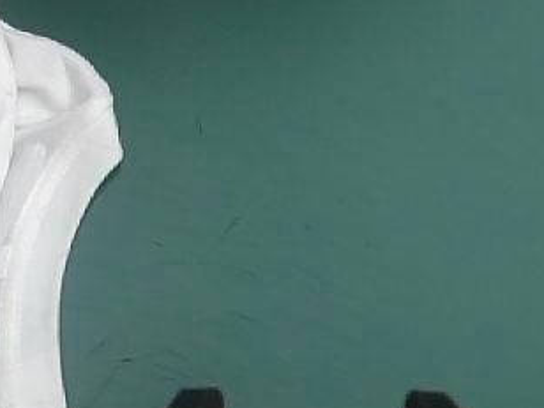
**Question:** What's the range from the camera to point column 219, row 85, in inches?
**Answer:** 17.3 in.

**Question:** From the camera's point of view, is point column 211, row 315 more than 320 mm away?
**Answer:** Yes.

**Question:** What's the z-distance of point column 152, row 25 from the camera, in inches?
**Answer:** 17.4 in.

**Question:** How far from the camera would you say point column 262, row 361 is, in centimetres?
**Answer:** 40.2 cm.

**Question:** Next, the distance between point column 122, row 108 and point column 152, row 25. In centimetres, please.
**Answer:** 4.8 cm.

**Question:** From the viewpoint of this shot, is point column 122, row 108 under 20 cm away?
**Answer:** No.

